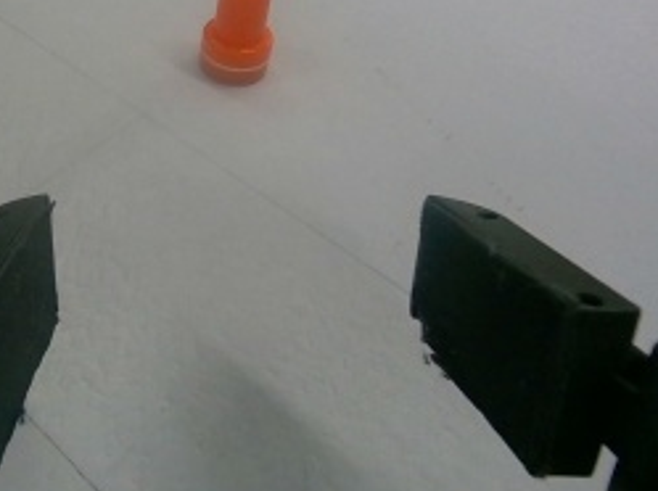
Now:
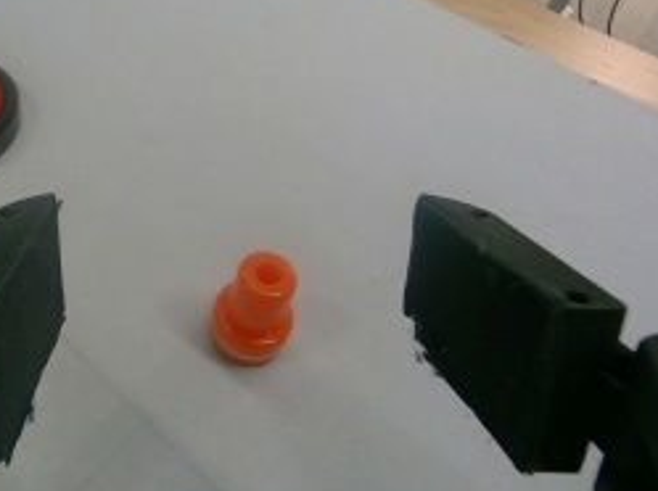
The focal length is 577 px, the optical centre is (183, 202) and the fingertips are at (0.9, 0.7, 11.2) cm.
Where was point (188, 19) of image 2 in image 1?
out of view
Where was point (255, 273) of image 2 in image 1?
out of view
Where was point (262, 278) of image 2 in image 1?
out of view
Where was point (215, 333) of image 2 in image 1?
[206, 56]
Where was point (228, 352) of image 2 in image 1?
[218, 68]
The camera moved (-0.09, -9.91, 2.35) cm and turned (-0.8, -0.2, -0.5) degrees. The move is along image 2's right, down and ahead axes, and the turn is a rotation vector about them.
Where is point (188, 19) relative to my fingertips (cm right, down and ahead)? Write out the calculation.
Match in image 1: out of view, so can't triangulate
Depth by eye ≈ 31.1 cm
Right of the camera = (x - centre x) * depth / focal length = (188 - 183) * 31.1 / 577 = 0.3 cm
Down from the camera = (y - centre y) * depth / focal length = (19 - 202) * 31.1 / 577 = -9.9 cm
From the fingertips = (right, down, depth) - fingertips = (0.3, -9.9, 31.1) - (0.9, 0.7, 11.2) = (-0.6, -10.6, 19.9) cm
Between the fingers? no
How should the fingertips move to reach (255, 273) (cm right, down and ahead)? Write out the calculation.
Match in image 1: out of view, so can't triangulate
Depth by eye ≈ 16.9 cm
Right of the camera = (x - centre x) * depth / focal length = (255 - 183) * 16.9 / 577 = 2.1 cm
Down from the camera = (y - centre y) * depth / focal length = (273 - 202) * 16.9 / 577 = 2.1 cm
From the fingertips = (right, down, depth) - fingertips = (2.1, 2.1, 16.9) - (0.9, 0.7, 11.2) = (1.2, 1.4, 5.7) cm
Between the fingers? no
